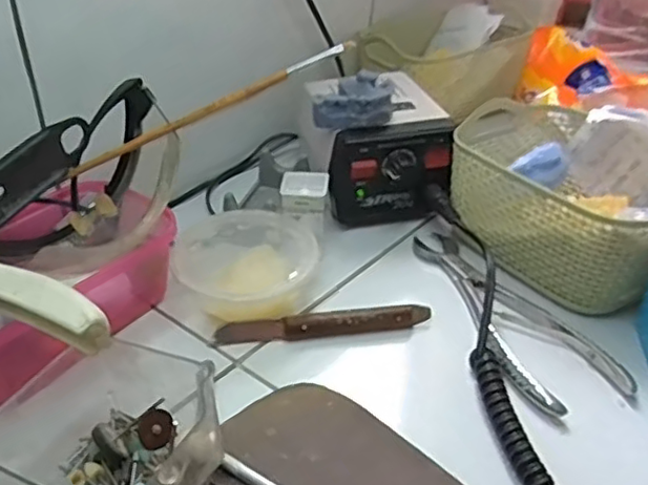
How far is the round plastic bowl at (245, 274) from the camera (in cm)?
47.8
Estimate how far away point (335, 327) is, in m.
0.45
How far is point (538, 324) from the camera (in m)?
0.45
